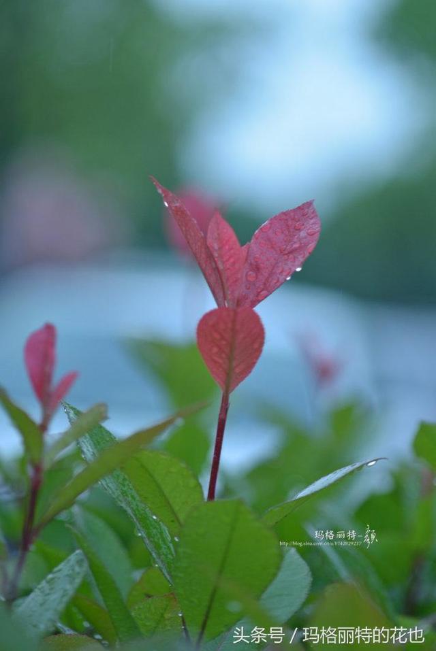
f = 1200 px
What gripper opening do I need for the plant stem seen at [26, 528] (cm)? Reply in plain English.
The plant stem seen at [26, 528]: about 0.3 centimetres.
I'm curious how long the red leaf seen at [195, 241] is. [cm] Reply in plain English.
My estimate is 4.6 centimetres.
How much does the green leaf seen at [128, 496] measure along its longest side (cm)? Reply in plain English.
It comes to about 6.5 centimetres.
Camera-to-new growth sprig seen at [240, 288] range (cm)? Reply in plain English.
About 38.9 centimetres.
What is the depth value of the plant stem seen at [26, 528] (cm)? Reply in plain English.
The depth is 37.6 centimetres.
